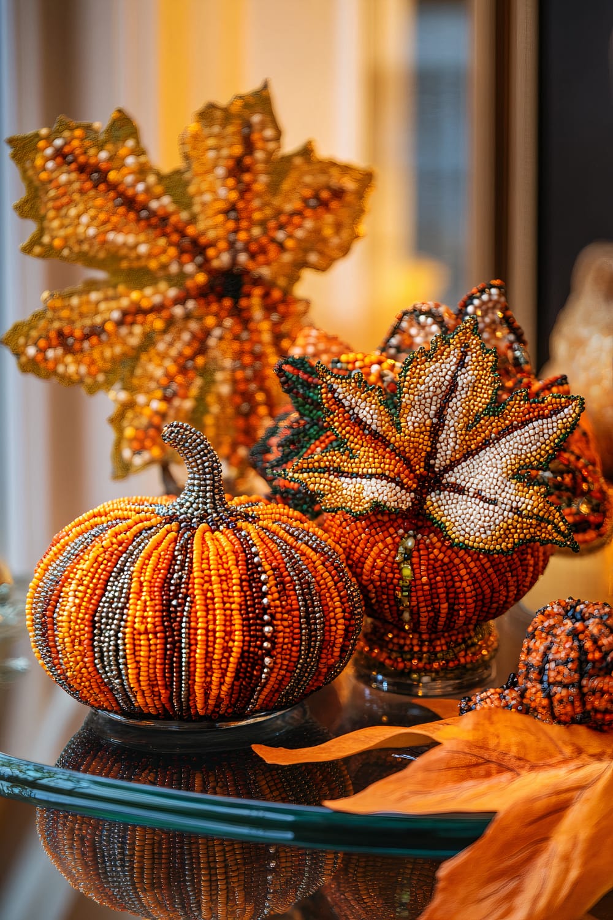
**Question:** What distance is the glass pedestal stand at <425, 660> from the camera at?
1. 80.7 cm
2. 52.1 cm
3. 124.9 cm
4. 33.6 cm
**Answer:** 2

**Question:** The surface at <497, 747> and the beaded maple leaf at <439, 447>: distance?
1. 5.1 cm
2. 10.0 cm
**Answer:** 2

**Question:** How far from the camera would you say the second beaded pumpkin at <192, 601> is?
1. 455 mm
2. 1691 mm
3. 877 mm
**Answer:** 1

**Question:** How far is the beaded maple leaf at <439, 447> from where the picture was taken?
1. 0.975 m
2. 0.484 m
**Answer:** 2

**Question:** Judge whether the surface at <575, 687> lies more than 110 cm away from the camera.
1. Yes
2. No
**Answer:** 2

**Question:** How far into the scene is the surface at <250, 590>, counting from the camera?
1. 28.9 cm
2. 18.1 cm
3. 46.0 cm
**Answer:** 3

